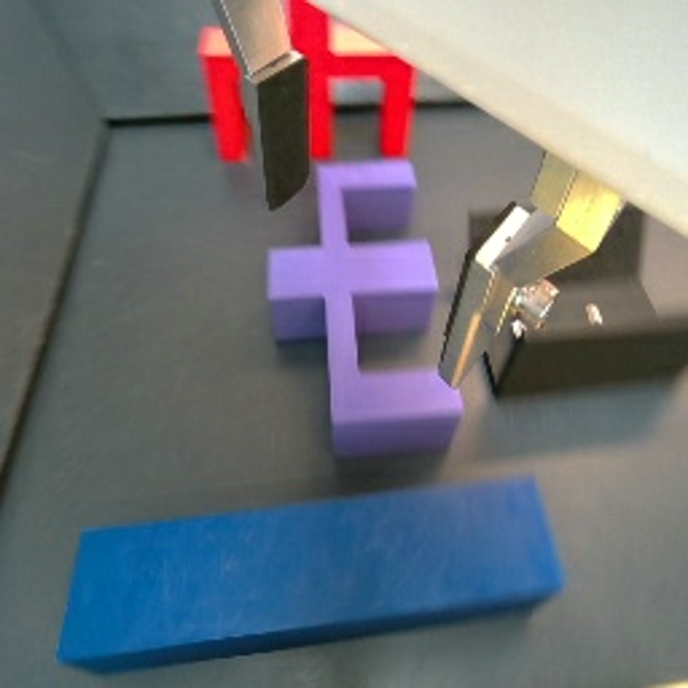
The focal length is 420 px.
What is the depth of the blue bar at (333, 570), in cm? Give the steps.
Physical size ~ 19.8 cm
Edge pixels: (67, 604), (553, 543)
Size in pixels = sqrt((553 - 67)**2 + (604 - 543)**2) = 490 px
Depth = focal length * physical size / size in pixels = 420 * 19.8 / 490 = 17.0 cm
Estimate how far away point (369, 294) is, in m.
0.247
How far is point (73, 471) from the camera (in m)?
0.228
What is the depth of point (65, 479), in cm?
22.6
